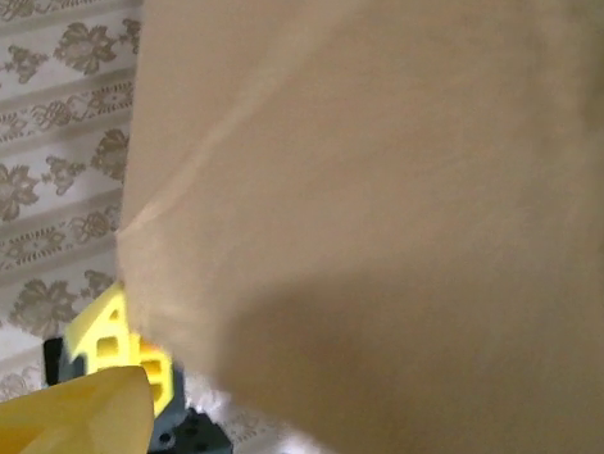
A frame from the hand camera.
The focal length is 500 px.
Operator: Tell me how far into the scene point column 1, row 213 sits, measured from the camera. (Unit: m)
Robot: Estimated at 0.574 meters.
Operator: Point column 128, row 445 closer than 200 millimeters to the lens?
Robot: yep
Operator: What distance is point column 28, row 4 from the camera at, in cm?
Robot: The camera is 60.0 centimeters from point column 28, row 4.
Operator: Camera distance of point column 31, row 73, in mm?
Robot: 594 millimeters.
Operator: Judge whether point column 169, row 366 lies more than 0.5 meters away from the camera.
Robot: nope
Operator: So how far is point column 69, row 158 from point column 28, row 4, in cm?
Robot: That's roughly 19.8 centimeters.
